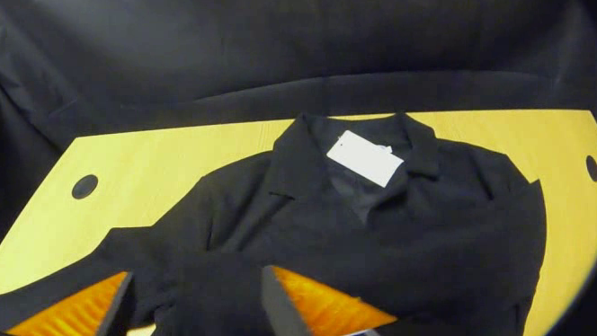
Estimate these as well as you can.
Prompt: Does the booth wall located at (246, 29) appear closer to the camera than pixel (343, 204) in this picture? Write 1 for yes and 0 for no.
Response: 0

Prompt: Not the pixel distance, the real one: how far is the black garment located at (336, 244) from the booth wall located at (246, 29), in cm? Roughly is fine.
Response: My estimate is 43 centimeters.

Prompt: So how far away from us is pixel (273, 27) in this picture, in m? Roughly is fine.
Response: About 0.47 meters.

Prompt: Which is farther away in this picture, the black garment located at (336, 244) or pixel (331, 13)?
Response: My answer is pixel (331, 13).

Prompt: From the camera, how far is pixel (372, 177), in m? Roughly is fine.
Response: The camera is 0.33 meters from pixel (372, 177).

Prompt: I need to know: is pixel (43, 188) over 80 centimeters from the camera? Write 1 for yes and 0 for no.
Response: 0

